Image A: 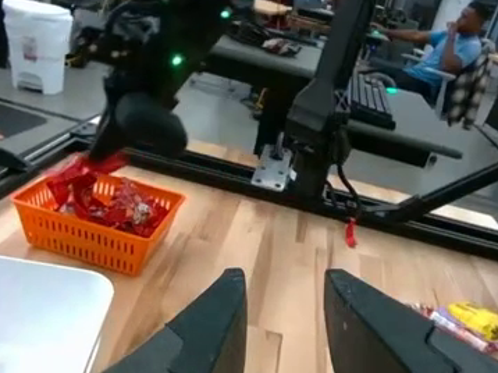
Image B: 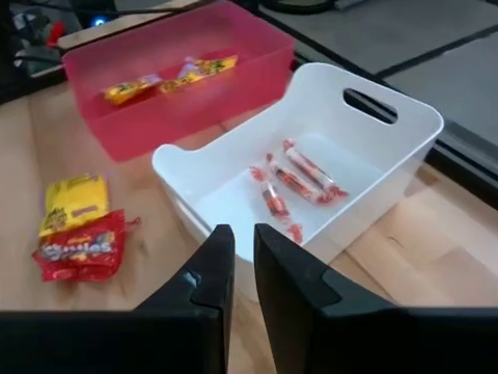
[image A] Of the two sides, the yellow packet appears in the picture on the right.
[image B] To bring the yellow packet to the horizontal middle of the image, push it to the right.
